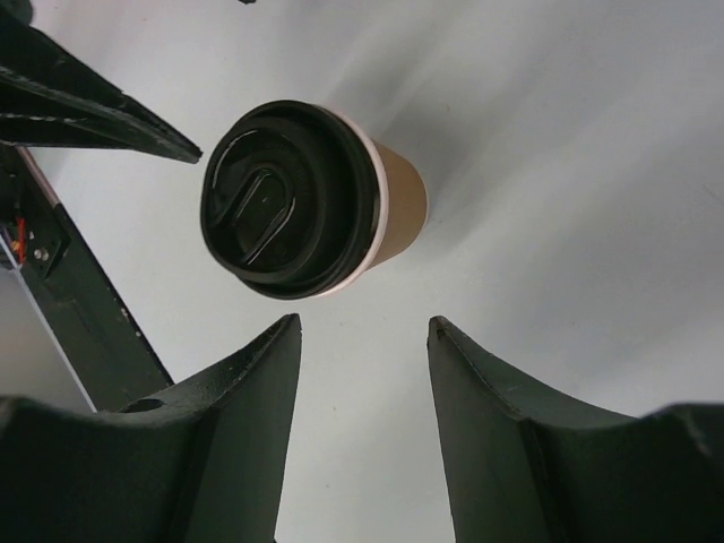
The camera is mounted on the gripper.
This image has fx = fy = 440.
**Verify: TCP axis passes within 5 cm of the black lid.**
yes

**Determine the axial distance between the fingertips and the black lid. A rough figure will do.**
6 cm

